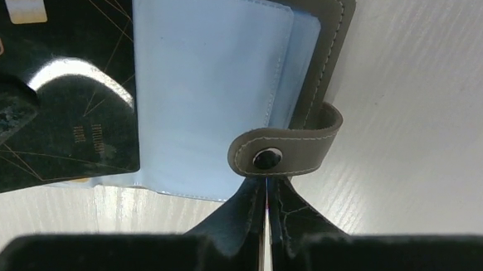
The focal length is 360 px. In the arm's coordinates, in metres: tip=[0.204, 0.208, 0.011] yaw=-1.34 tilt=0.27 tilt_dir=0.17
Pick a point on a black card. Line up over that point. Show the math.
Black card: pixel (30, 24)
Going straight down, the gripper lands at: (265, 159)
Error right in the picture ≈ -0.067 m
Error up in the picture ≈ 0.066 m
Picture right, in the arm's axes = (cos(yaw), sin(yaw)) = (cos(-1.34), sin(-1.34)) = (0.229, -0.973)
Picture up, in the arm's axes = (-sin(yaw), cos(yaw)) = (0.973, 0.229)
Move = error right * picture right + error up * picture up = -0.067 * (0.229, -0.973) + 0.066 * (0.973, 0.229) = (0.049, 0.080) m
Goal = tip + move = (0.204, 0.208) + (0.049, 0.080) = (0.253, 0.288) m
Length of the move = sqrt(0.049^2 + 0.080^2) = 0.094 m
Already lined up (within 0.02 m)? 0.094 >= 0.02, so no
